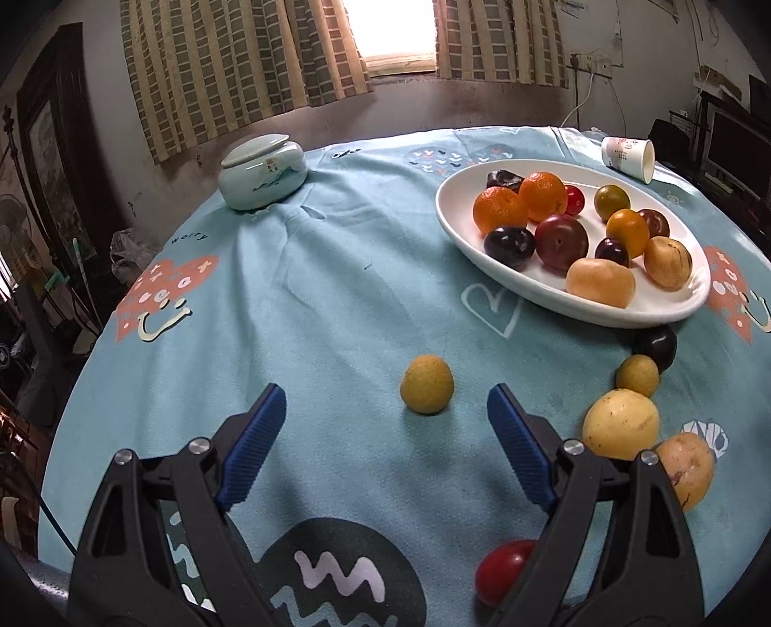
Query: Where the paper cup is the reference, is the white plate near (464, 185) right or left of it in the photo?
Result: left
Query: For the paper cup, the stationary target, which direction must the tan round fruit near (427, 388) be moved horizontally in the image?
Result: right
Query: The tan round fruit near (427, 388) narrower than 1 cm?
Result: no
